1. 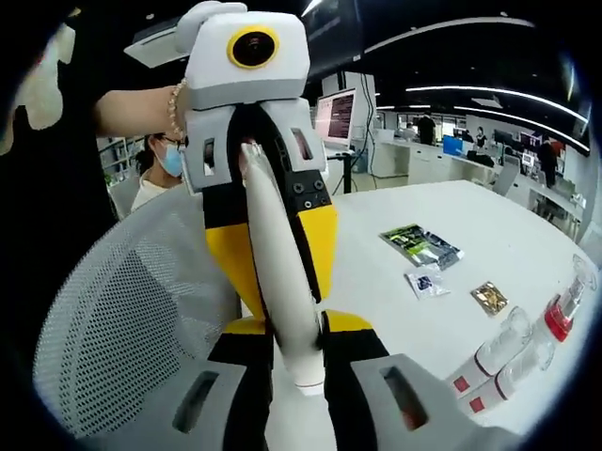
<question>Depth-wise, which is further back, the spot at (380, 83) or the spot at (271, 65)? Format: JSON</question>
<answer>{"answer": "spot at (380, 83)"}</answer>
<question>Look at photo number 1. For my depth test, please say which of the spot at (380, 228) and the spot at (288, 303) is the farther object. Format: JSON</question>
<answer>{"answer": "spot at (380, 228)"}</answer>
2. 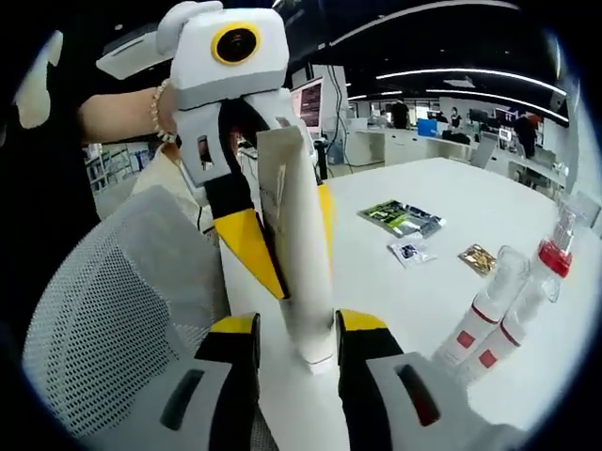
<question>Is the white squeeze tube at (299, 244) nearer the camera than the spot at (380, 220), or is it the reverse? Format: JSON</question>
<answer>{"answer": "white squeeze tube at (299, 244)"}</answer>
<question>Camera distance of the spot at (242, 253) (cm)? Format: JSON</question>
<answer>{"answer_cm": 9.0}</answer>
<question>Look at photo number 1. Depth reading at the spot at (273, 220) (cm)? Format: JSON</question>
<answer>{"answer_cm": 8.3}</answer>
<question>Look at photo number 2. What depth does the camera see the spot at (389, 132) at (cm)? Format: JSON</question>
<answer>{"answer_cm": 254.4}</answer>
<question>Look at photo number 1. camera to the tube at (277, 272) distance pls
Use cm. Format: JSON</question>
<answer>{"answer_cm": 8.2}</answer>
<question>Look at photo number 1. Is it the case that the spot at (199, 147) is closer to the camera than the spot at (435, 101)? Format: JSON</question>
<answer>{"answer": true}</answer>
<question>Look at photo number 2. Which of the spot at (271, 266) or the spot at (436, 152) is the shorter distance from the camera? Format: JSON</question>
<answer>{"answer": "spot at (271, 266)"}</answer>
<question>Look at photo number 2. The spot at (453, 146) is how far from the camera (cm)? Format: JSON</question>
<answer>{"answer_cm": 184.9}</answer>
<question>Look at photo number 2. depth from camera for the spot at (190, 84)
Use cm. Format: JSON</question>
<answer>{"answer_cm": 8.2}</answer>
